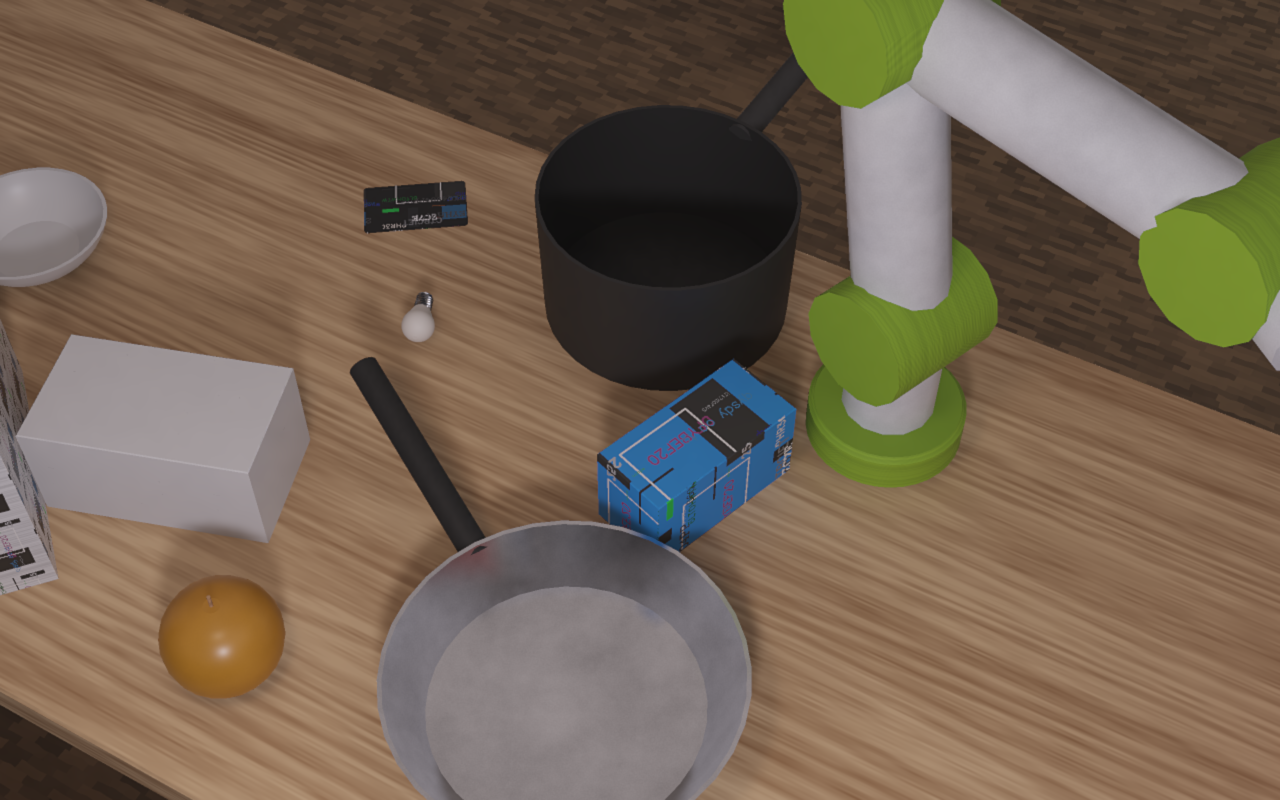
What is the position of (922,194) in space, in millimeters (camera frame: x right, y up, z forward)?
(179, 130, 1069)

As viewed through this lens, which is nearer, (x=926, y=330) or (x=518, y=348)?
(x=926, y=330)

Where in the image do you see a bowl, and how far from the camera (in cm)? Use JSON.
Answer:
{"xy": [47, 224], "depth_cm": 139.9}

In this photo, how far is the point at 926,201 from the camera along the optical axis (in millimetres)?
1074

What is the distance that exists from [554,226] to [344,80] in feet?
1.015

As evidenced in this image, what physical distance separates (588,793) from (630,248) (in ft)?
1.593

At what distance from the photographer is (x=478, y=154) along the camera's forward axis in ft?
4.792

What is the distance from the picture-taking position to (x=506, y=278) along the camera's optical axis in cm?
136.7

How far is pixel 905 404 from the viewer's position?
1195 millimetres

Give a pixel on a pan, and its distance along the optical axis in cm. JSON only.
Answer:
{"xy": [554, 655], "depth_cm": 113.9}

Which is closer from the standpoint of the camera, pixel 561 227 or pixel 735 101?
pixel 561 227

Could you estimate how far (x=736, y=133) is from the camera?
1323 millimetres

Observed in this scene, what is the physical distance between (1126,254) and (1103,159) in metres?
1.614

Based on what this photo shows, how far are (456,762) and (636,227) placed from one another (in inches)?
19.72

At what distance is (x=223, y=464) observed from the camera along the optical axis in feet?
3.744

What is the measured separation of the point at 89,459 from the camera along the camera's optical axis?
116.2cm

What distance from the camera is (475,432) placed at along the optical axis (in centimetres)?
126.6

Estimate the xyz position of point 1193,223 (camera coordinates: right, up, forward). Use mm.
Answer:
(310, 99, 948)

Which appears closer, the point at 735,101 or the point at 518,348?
the point at 518,348
